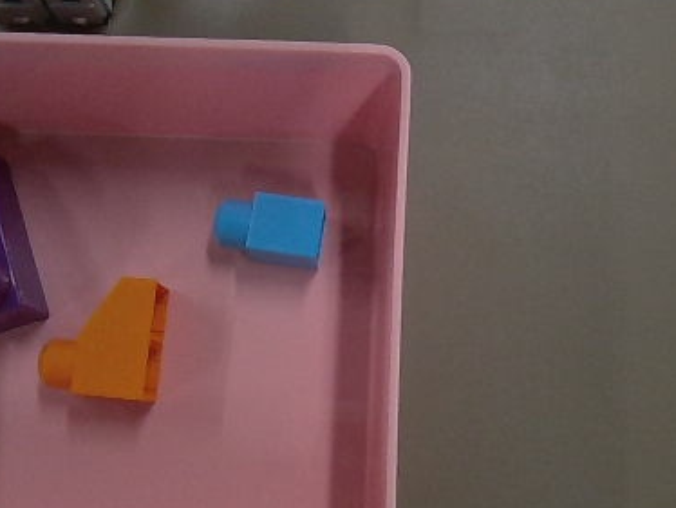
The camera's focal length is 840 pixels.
Q: what is distance of point [660, 194] to the camera
Report lengths in millimetres. Leave out the unit.
A: 477
Q: Guess how far point [499, 172] is from the lens. Report lengths in millimetres. Leave out the unit.
A: 481
Q: How far away from the viewer does point [449, 402] sit, in millimetres? Leave out the unit.
A: 453
Q: Guess how far point [628, 414] is from the lens. Report lengths in millimetres. Leave out the unit.
A: 450
Q: Depth estimate for point [501, 311], please. Report lengths in millimetres. Leave out the unit.
A: 463
